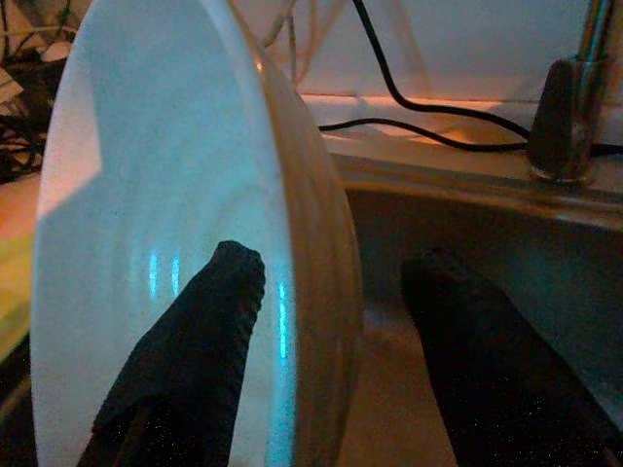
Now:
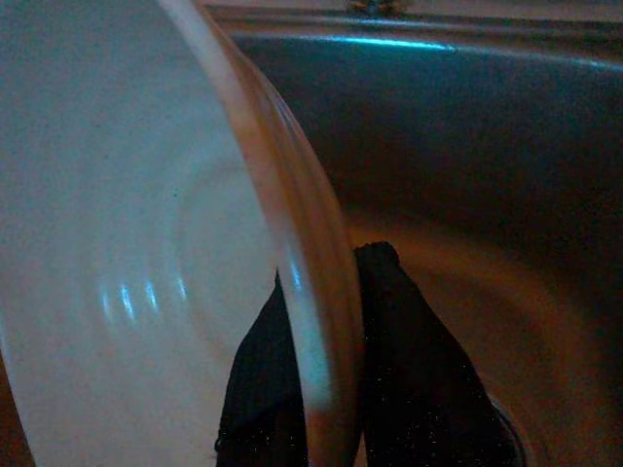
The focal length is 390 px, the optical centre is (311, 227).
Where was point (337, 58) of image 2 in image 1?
[522, 224]
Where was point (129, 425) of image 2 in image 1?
out of view
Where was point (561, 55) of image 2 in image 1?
out of view
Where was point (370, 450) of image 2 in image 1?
on the gripper
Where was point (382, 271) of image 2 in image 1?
on the gripper
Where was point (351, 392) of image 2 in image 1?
on the gripper
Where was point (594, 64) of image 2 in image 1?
out of view
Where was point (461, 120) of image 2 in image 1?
out of view
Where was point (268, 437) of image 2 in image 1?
on the gripper
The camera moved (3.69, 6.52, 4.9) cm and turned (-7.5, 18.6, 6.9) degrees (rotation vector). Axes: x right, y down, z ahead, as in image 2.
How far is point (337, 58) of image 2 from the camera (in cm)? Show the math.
In image 1: (522, 224)
Lens distortion: small
Corrected for the turn = (522, 224) rotated by (7.5, -18.6, -6.9) degrees = (376, 160)
Parallax in y = 160 - 58 = 102 px
Pixels from centre = 160 - 227 = -67 px
Depth = (focal length · move down - pixels from centre · move ahead) / parallax = (390 · 6.52 - (-67) · 4.9) / 102 = (2542.8 - (-328.3)) / 102 = 2871.1 / 102 = 28.1 cm
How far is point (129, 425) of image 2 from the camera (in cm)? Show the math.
In image 1: out of view, so can't triangulate
Depth by eye ≈ 15.6 cm
